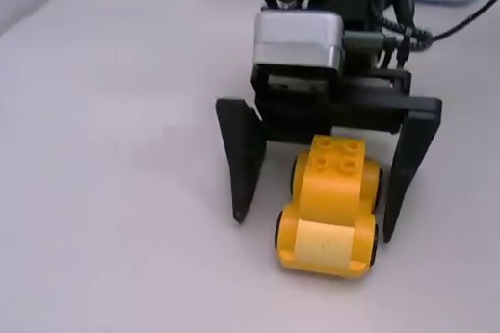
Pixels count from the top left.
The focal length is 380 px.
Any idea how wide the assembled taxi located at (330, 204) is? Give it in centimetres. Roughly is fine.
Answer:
5 centimetres
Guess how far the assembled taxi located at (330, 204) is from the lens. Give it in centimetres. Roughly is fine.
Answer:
21 centimetres
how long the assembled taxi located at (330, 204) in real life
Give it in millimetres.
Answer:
83 millimetres
